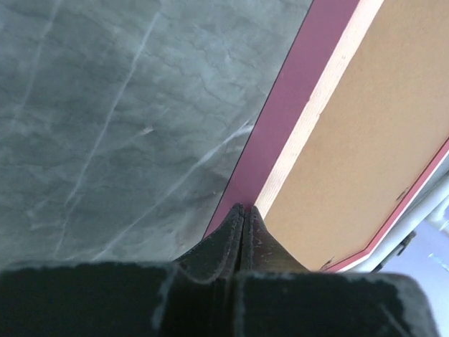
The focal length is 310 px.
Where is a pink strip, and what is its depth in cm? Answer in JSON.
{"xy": [328, 16], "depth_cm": 12.2}
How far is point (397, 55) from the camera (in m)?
0.184
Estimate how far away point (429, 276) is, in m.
0.766
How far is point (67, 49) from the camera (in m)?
0.080
